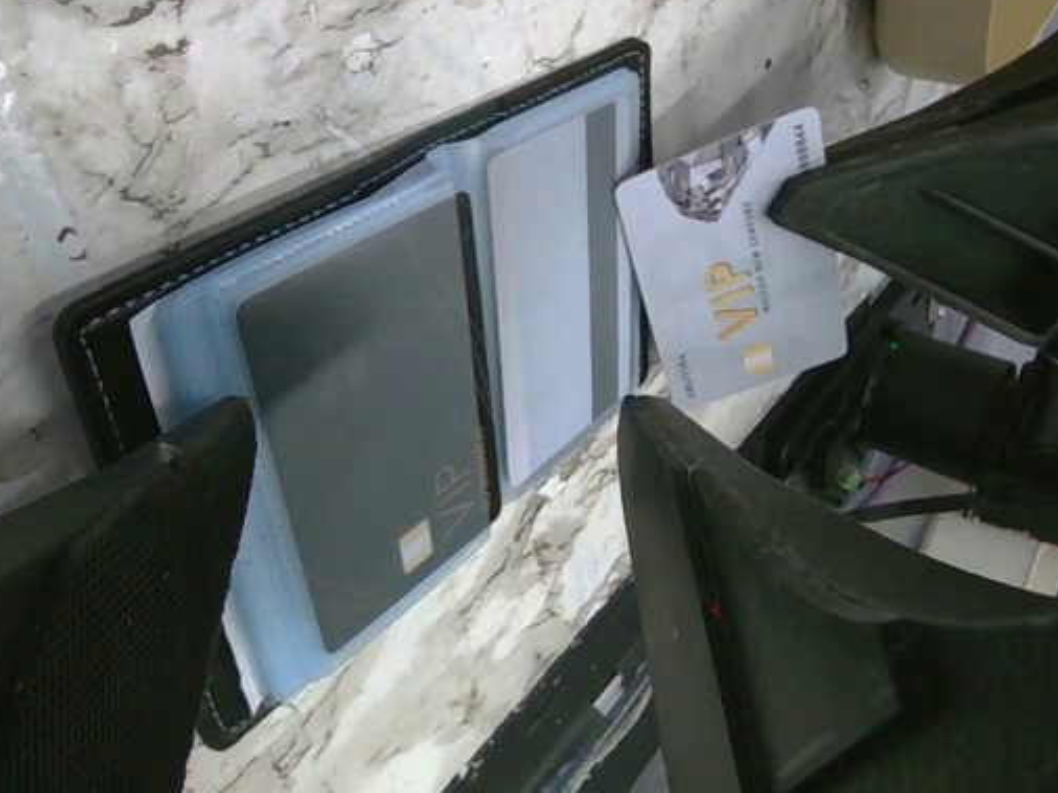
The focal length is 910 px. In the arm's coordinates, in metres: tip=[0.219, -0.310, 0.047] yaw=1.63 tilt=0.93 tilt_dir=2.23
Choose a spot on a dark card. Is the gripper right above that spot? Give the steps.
Dark card: at (366, 386)
Going straight down, the gripper lands at: (336, 369)
Offset right in the image ≈ 0.007 m
Offset up in the image ≈ -0.006 m
Image right, in the arm's axes = (cos(yaw), sin(yaw)) = (cos(1.63), sin(1.63)) = (-0.059, 0.998)
Image up, in the arm's axes = (-sin(yaw), cos(yaw)) = (-0.998, -0.059)
Move = offset right * image right + offset up * image up = 0.007 * (-0.059, 0.998) + (-0.006) * (-0.998, -0.059) = (0.006, 0.007) m
Target = tip + move = (0.219, -0.310) + (0.006, 0.007) = (0.225, -0.303) m
Distance to move = sqrt(0.006^2 + 0.007^2) = 0.009 m
Lined up (within 0.02 m)? 0.009 < 0.02, so yes
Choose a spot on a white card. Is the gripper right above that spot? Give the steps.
White card: at (730, 254)
Going straight down, the gripper lands at: (336, 369)
Offset right in the image ≈ 0.122 m
Offset up in the image ≈ -0.007 m (measured parallel to the ground, though from here the point appears above the landing spot)
Image right, in the arm's axes = (cos(yaw), sin(yaw)) = (cos(1.63), sin(1.63)) = (-0.059, 0.998)
Image up, in the arm's axes = (-sin(yaw), cos(yaw)) = (-0.998, -0.059)
Move = offset right * image right + offset up * image up = 0.122 * (-0.059, 0.998) + (-0.007) * (-0.998, -0.059) = (0.000, 0.122) m
Target = tip + move = (0.219, -0.310) + (0.000, 0.122) = (0.219, -0.188) m
Distance to move = sqrt(0.000^2 + 0.122^2) = 0.122 m
Lined up (within 0.02 m)? 0.122 >= 0.02, so no
